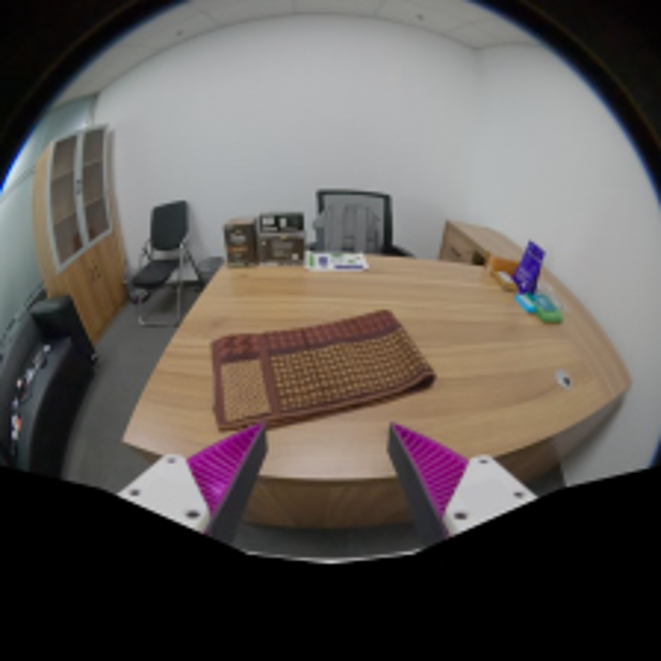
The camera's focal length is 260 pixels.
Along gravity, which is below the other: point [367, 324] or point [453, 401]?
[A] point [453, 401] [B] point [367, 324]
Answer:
[A] point [453, 401]
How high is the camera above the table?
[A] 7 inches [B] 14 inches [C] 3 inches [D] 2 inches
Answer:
[B] 14 inches
